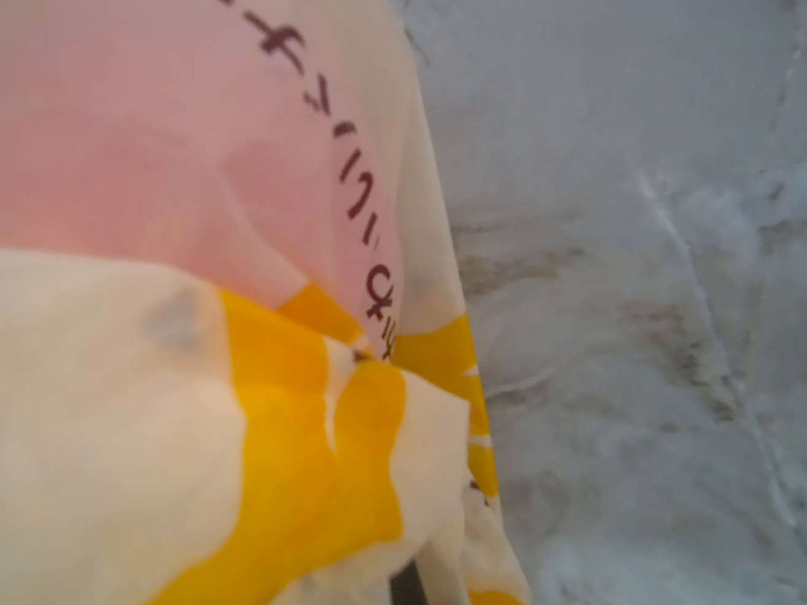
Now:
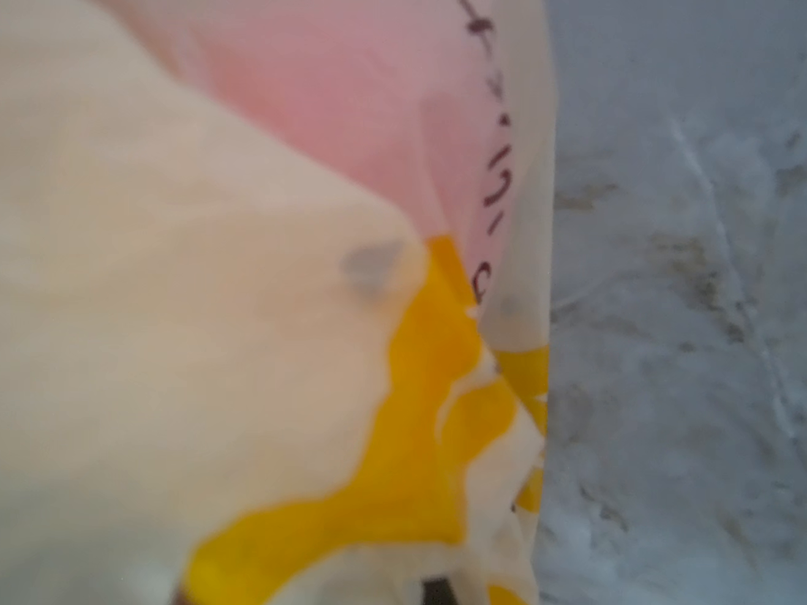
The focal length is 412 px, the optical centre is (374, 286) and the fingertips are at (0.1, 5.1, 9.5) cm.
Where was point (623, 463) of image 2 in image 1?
[605, 557]
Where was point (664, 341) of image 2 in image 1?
[644, 421]
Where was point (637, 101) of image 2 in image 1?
[600, 157]
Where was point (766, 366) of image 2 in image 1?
[760, 446]
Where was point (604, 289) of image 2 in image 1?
[574, 366]
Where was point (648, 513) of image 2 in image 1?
out of view
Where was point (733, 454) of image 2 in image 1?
[727, 546]
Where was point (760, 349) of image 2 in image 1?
[751, 427]
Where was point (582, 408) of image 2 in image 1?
[558, 497]
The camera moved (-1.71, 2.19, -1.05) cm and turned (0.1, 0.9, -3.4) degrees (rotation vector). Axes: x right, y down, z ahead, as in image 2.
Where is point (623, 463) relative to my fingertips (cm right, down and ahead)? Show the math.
Match in image 1: (605, 557)
Lens distortion: small
Without the rotation = (605, 557) rotated by (-0.1, -0.9, 3.4) degrees = (581, 569)
Shift in y = 569 - 463 = 106 px
Pixels from centre = 569 - 286 = 283 px
Depth = (focal length × move down - pixels from centre × move ahead) / shift = (412 × 2.19 - 283 × (-1.05)) / 106 = (902.28 - (-297.15)) / 106 = 1199.43 / 106 = 11.3 cm
Right of the camera ≈ 6.8 cm
Down from the camera ≈ 4.5 cm
Offset = (right, down, depth) - fingertips = (6.8, 4.5, 11.3) - (0.1, 5.1, 9.5) = (6.7, -0.6, 1.8) cm
Would closing now pinch that exact spot? no
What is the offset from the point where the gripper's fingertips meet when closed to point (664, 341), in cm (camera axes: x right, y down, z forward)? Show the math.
Match in image 1: (644, 421)
Lens distortion: small
Without the rotation = (644, 421) rotated by (-0.1, -0.9, 3.4) degrees = (627, 436)
Shift in y = 436 - 341 = 95 px
Pixels from centre = 436 - 286 = 150 px
Depth = (focal length × move down - pixels from centre × move ahead) / shift = (412 × 2.19 - 150 × (-1.05)) / 95 = (902.28 - (-157.5)) / 95 = 1059.78 / 95 = 11.2 cm
Right of the camera = (x - centre x) × depth / focal length = (664 - 374) × 11.2 / 412 = 7.9 cm
Down from the camera = (y - centre y) × depth / focal length = (341 - 286) × 11.2 / 412 = 1.5 cm
Offset = (right, down, depth) - fingertips = (7.9, 1.5, 11.2) - (0.1, 5.1, 9.5) = (7.8, -3.6, 1.7) cm
Would closing now pinch that exact spot? no
